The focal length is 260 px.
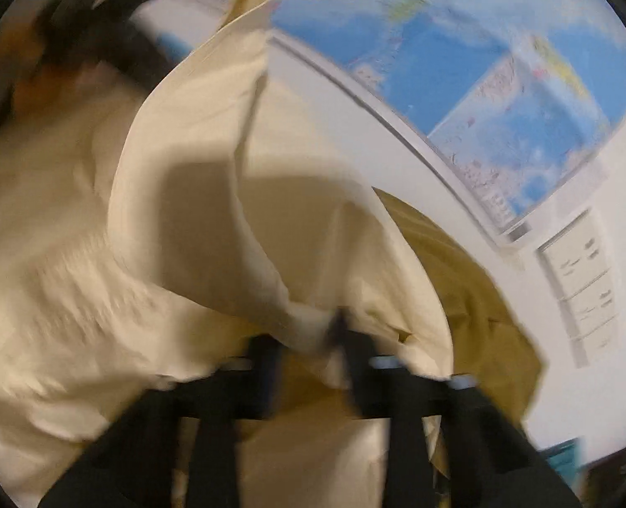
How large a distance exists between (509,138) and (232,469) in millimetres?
331

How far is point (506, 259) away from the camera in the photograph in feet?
0.852

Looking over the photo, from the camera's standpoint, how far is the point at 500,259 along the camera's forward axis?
0.265 meters

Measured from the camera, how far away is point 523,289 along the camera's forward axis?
25.8 cm

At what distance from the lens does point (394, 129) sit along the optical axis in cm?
27.2

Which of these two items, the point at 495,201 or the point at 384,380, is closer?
the point at 384,380

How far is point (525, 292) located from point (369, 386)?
0.332 meters

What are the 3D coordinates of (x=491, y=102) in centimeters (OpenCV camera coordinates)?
(19.5, -16.4, 19.3)

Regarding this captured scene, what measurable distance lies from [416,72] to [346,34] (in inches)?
4.12

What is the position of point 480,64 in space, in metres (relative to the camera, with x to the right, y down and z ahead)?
(0.184, -0.205, 0.176)

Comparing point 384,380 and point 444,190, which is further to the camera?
point 444,190

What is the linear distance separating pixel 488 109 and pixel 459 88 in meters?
0.039

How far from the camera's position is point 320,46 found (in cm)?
26.1

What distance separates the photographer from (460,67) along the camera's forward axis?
191mm

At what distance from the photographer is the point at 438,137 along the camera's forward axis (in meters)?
0.247

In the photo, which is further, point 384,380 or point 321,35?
point 321,35

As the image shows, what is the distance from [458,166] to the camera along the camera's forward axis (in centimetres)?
25.0

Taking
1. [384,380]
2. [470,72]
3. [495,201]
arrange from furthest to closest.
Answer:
[495,201] > [470,72] > [384,380]

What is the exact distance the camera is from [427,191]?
0.282 m

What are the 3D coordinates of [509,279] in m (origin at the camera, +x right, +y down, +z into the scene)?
(0.259, 0.034, 0.266)

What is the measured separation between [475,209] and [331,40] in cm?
28.2

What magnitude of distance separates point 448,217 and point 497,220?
0.065m

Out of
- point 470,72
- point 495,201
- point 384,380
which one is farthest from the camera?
point 495,201
